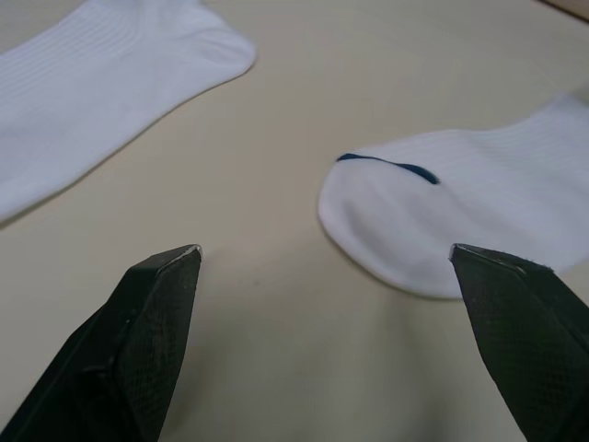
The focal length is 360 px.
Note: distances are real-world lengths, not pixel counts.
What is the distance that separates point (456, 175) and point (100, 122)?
16.0 cm

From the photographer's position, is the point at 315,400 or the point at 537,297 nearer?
the point at 537,297

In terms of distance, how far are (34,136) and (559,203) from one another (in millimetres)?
228

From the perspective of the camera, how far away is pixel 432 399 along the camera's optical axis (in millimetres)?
101

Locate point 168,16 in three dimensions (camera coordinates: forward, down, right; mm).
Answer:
(209, -118, -71)

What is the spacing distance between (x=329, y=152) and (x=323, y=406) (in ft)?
0.347

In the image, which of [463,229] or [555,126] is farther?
[555,126]

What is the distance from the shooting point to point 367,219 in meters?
0.144

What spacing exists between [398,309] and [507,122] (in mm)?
148

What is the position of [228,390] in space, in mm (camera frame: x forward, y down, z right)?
(94, 44, -17)

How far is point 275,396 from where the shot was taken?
0.098 metres

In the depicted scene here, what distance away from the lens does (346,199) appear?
0.149m

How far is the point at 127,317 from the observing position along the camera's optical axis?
0.063m

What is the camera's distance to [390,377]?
106mm

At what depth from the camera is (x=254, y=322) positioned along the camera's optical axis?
11.0 cm

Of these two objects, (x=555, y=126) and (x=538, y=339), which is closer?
(x=538, y=339)

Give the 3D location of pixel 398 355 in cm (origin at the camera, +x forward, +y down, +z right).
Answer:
(11.0, 4.1, 3.2)

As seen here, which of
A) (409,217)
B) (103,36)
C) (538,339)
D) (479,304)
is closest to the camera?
(538,339)

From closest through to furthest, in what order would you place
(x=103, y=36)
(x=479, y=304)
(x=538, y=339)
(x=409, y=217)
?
(x=538, y=339)
(x=479, y=304)
(x=409, y=217)
(x=103, y=36)

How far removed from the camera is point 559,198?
0.171 metres

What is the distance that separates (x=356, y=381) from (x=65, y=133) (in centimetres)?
14.5

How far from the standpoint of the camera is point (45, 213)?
0.126 meters

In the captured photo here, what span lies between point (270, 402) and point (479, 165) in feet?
0.482
